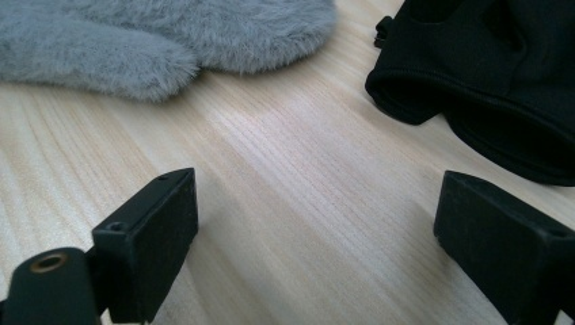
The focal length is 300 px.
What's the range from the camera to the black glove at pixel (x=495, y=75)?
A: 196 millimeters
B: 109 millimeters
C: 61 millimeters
B

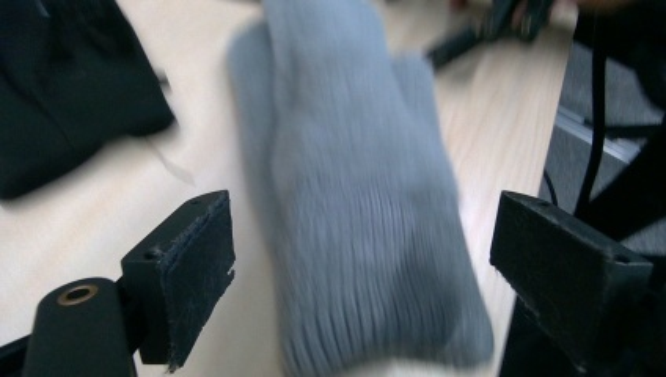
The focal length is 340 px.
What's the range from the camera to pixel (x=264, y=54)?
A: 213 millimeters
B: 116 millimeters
A

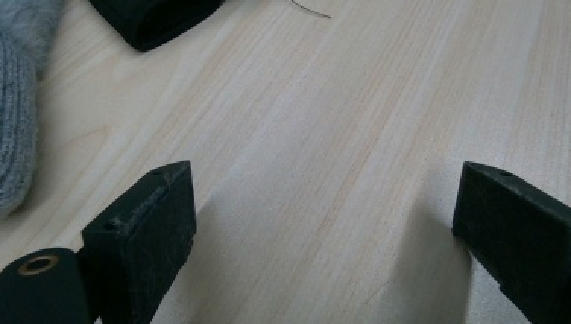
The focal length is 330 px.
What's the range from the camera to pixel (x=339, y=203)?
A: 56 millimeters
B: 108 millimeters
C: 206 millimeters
B

